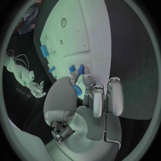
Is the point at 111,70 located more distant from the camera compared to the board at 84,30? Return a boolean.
True
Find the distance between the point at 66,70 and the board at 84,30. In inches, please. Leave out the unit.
5.9
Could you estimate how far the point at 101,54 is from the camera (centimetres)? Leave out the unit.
9.5
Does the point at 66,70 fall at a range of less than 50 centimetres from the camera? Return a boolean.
True
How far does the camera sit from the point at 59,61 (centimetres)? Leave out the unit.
19.6
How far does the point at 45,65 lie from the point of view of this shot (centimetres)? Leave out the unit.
38.2
